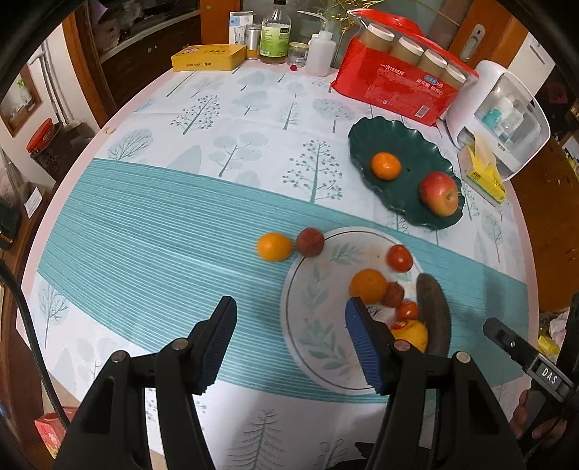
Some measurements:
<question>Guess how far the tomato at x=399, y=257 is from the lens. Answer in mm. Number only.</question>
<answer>246</answer>
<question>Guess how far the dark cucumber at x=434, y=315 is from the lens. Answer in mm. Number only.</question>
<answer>204</answer>
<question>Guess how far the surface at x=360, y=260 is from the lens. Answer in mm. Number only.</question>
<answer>264</answer>
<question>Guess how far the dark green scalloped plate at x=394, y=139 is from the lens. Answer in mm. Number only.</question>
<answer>363</answer>
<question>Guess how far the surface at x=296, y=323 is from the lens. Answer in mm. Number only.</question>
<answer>226</answer>
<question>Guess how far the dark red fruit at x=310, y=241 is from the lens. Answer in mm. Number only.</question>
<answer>237</answer>
